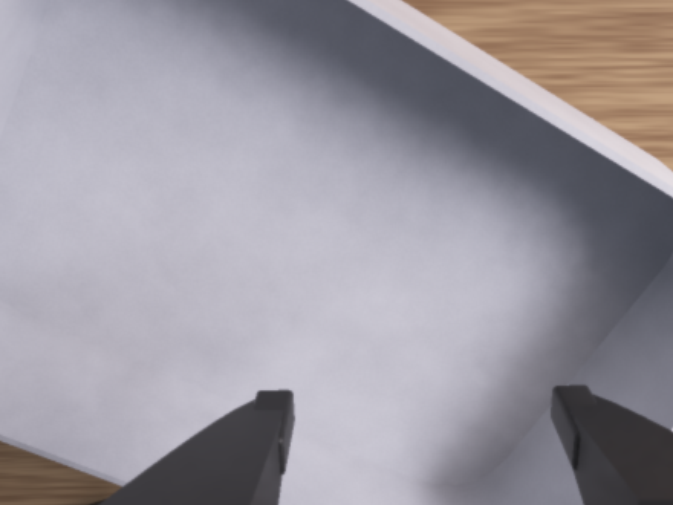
So how far away from us is the bin at pixel (285, 228) in this picture, in cm? Tell me briefly.
=> About 24.8 cm.
Compute the norm of the vector from the bin at pixel (285, 228) to pixel (279, 100). I need it in cm. Tell me briefly.
=> It comes to 4.3 cm.
In this photo, does pixel (291, 196) lie less than 54 cm from the point the shot was taken from?
=> Yes
